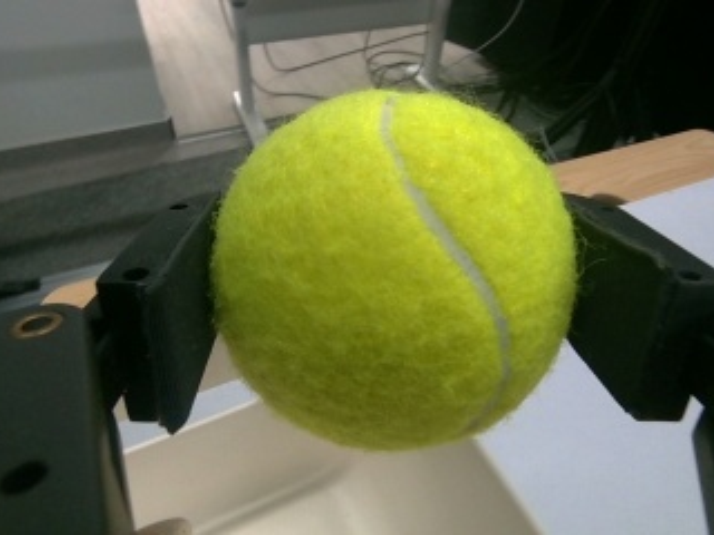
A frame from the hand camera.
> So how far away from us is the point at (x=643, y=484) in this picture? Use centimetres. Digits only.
29.5
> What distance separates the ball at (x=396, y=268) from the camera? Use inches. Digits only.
2.9
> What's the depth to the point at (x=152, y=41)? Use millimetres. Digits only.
2204
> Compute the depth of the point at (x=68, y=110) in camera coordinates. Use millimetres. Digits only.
1450
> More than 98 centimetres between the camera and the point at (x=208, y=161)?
yes
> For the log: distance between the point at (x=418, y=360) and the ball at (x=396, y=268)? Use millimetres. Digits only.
15
